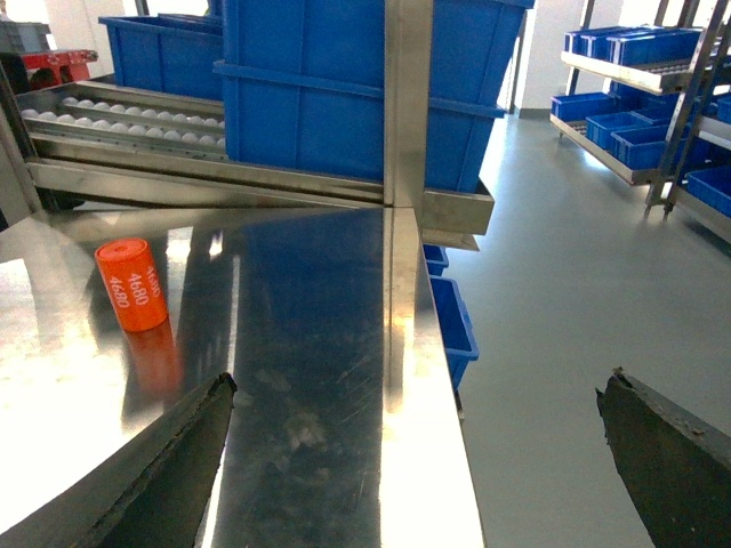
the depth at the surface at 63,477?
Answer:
315 mm
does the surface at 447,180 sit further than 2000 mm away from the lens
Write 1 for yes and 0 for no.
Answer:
0
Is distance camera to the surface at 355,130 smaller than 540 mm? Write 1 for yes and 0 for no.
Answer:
0
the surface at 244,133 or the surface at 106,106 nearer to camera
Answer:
the surface at 244,133
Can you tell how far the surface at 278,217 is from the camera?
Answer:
728 mm
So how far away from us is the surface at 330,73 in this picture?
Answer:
741 mm
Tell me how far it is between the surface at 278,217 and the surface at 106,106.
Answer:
681 mm
